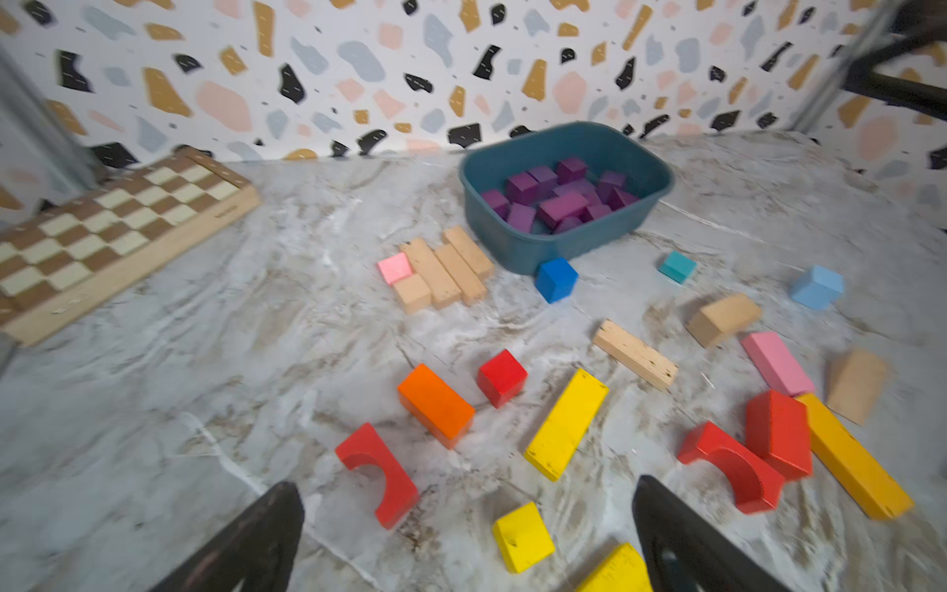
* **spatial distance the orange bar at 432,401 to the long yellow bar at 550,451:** 95 millimetres.
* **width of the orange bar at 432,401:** 32 millimetres.
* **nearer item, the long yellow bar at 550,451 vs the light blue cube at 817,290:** The long yellow bar.
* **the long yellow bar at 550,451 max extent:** 88 millimetres.
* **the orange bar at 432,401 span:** 58 millimetres.
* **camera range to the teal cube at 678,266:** 374 millimetres.
